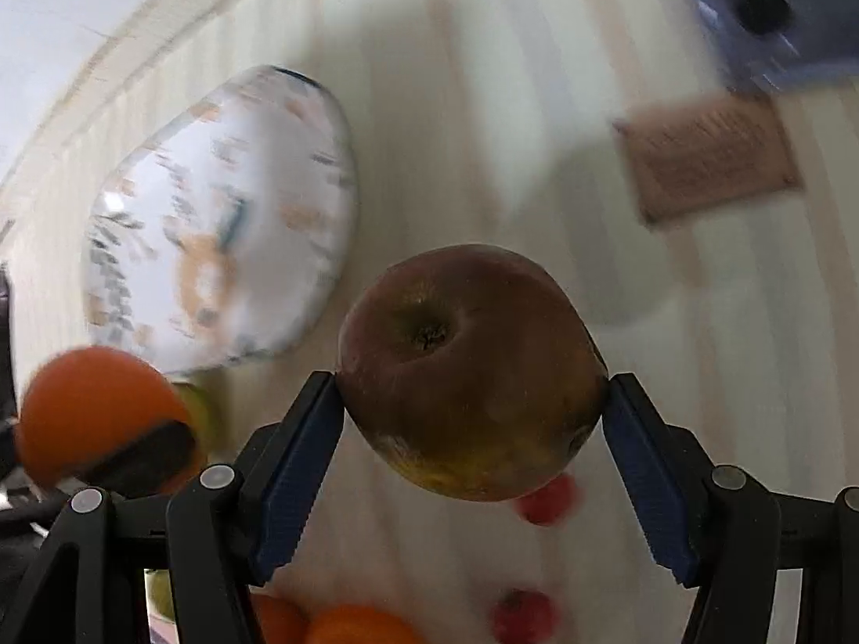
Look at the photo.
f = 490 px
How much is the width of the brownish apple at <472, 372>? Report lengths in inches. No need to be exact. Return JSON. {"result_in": 2}
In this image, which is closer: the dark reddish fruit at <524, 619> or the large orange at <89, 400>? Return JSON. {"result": "large orange"}
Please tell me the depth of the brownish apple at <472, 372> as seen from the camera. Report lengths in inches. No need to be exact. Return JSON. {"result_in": 4}
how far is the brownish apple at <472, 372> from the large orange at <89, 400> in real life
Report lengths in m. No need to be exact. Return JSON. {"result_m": 0.14}
